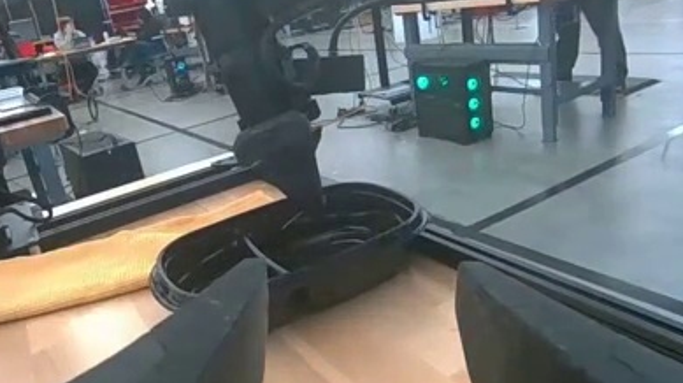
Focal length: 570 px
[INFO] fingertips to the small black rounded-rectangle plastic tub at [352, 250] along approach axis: 31 cm
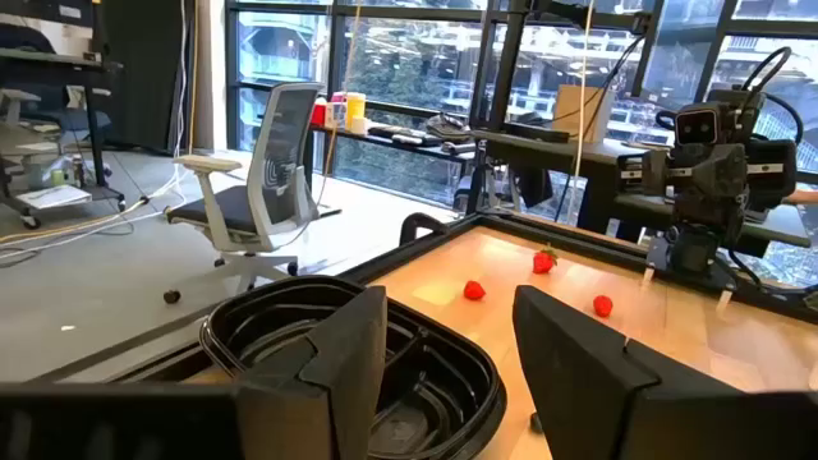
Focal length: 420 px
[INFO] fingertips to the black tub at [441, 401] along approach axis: 16 cm
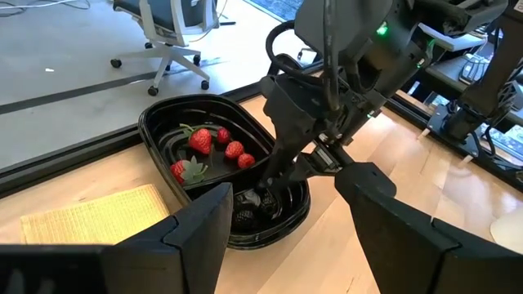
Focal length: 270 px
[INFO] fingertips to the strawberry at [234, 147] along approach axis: 26 cm
